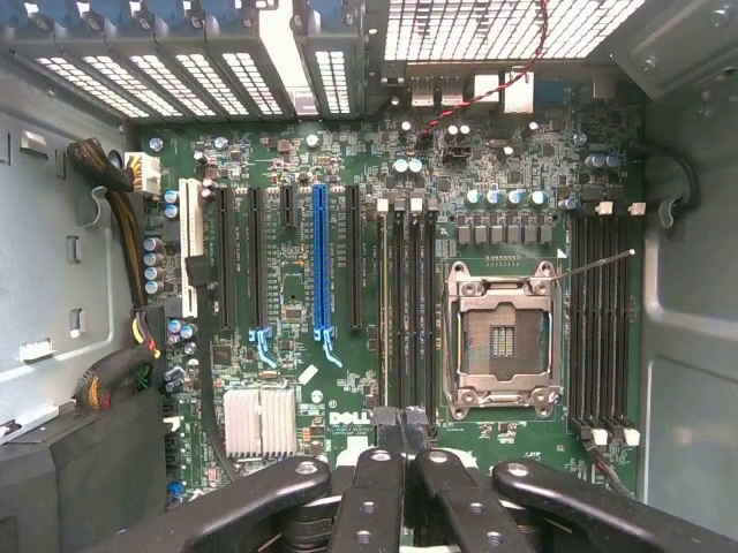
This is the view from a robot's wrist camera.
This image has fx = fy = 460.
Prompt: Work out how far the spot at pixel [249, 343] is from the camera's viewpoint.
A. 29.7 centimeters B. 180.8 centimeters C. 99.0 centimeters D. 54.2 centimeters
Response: A.

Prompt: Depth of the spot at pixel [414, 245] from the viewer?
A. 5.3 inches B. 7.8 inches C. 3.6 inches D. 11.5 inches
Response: D.

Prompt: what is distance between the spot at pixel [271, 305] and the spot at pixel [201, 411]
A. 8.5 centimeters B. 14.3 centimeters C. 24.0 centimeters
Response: A.

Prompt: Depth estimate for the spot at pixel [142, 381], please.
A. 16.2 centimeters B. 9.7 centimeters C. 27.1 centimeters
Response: C.

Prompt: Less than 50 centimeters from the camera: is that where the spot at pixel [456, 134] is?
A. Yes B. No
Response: A.

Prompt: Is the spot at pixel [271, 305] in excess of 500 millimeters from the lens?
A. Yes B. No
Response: B.

